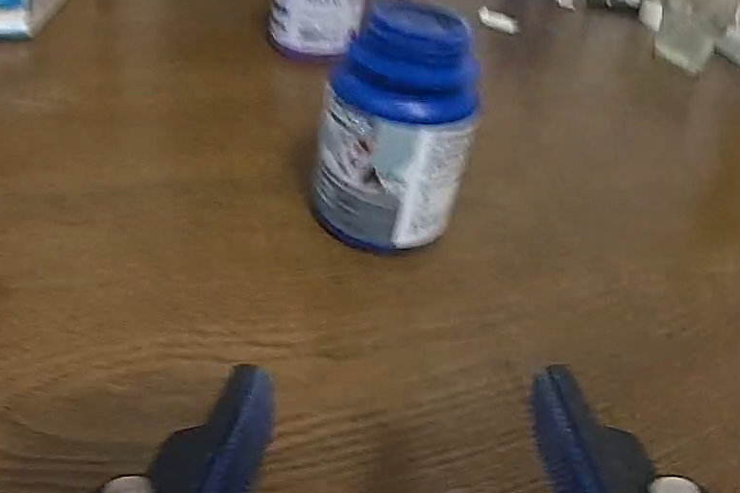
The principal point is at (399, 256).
Locate the blue-capped bottle in 3D relative to the camera. Output x, y, z in inches, where the axes are x right, y down, z forward.
Answer:
(-0.1, -1.4, 8.8)
